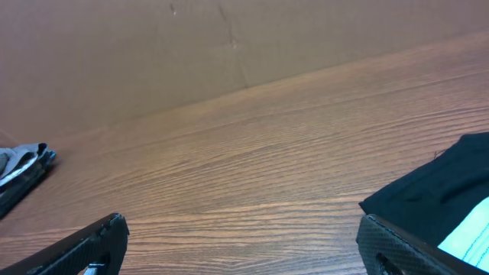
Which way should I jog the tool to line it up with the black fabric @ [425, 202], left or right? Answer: right
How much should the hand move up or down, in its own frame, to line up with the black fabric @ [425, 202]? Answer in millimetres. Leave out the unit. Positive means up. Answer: -89
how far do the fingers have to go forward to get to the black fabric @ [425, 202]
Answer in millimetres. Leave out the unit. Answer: 123
